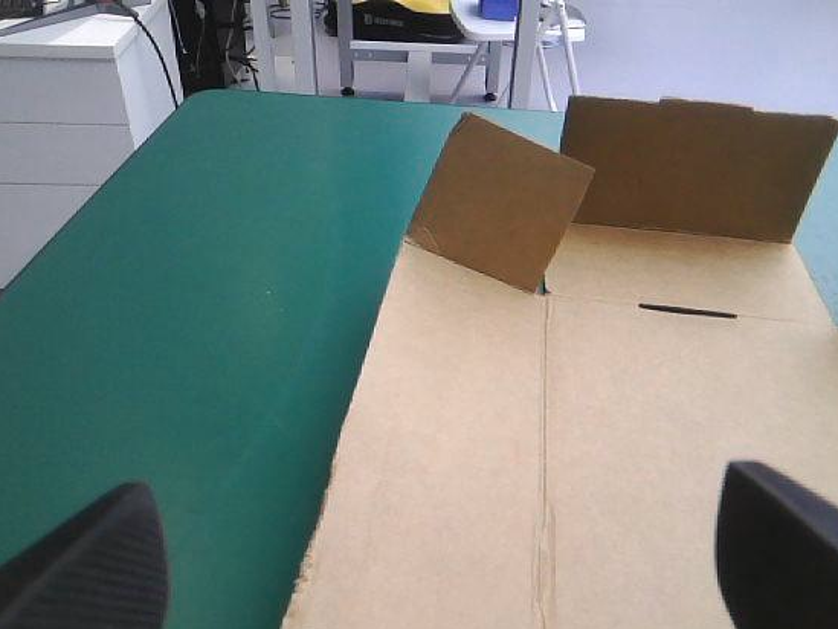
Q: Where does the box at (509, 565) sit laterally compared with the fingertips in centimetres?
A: Something like 3.2 centimeters to the right.
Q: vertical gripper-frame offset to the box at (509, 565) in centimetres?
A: Shift 12.9 centimeters down to line up.
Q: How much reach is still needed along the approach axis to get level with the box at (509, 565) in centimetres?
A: About 15.4 centimeters.
